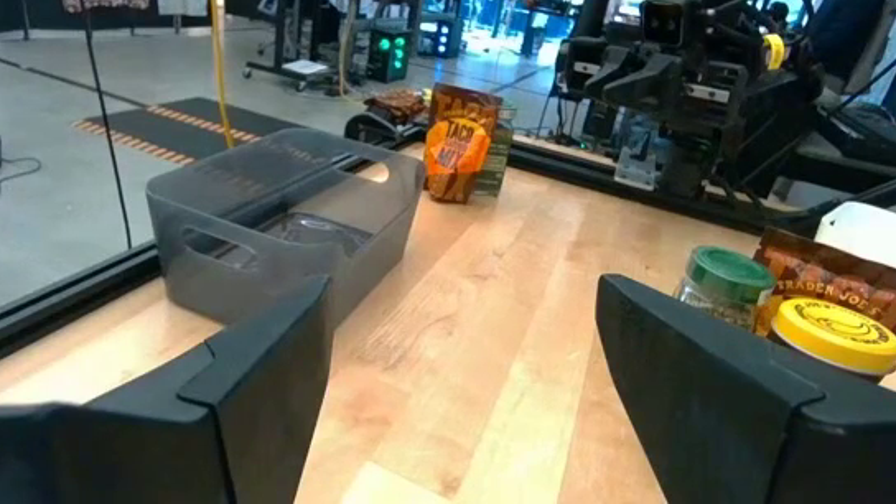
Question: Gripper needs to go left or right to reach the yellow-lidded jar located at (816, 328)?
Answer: right

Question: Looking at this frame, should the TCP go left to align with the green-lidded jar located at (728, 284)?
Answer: no

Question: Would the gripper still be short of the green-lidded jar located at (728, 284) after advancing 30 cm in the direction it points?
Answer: no

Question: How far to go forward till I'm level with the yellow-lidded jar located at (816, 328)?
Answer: 120 mm

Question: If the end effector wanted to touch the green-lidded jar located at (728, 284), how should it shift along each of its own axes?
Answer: right 160 mm, down 79 mm, forward 161 mm

